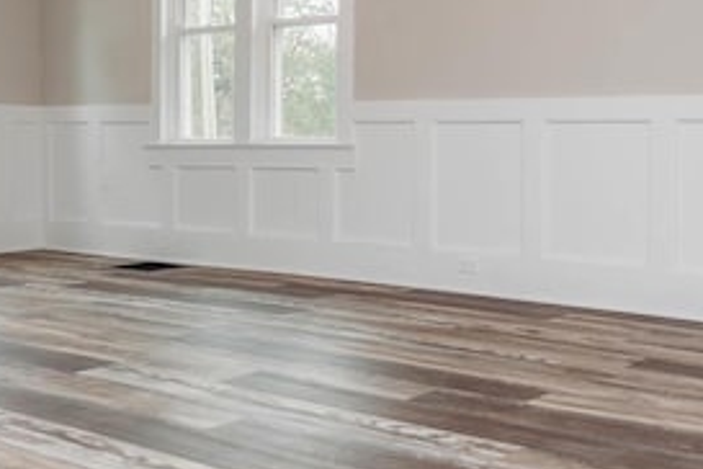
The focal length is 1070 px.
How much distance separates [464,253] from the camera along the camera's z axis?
5.35m

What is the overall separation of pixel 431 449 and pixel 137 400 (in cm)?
98

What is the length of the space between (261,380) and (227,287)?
2.14m

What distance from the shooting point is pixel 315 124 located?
6.04 m

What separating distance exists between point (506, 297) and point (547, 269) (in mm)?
247

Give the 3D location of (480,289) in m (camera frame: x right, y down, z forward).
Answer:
(0.64, 0.27, 5.27)

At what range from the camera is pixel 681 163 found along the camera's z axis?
4.61 metres

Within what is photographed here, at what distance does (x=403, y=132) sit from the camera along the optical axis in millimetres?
5558

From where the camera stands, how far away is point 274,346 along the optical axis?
157 inches

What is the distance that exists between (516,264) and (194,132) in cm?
245

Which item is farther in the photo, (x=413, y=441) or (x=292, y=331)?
(x=292, y=331)

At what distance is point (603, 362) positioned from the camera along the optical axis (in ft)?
12.1

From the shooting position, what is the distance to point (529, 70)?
5072 millimetres

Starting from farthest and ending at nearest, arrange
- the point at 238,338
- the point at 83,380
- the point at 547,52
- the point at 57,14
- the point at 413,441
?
the point at 57,14 → the point at 547,52 → the point at 238,338 → the point at 83,380 → the point at 413,441

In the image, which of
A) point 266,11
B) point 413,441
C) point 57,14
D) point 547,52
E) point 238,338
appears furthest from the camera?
point 57,14

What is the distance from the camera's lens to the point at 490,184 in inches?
206

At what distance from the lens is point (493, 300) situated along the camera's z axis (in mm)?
5080

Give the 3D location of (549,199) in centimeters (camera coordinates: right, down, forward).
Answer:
(94, -17, 503)

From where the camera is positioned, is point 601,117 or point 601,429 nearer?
point 601,429

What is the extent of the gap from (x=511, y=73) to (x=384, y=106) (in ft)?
2.55

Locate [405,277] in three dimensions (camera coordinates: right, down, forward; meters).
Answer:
(0.29, 0.22, 5.57)

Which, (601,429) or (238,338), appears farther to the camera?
(238,338)

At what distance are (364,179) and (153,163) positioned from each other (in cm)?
169
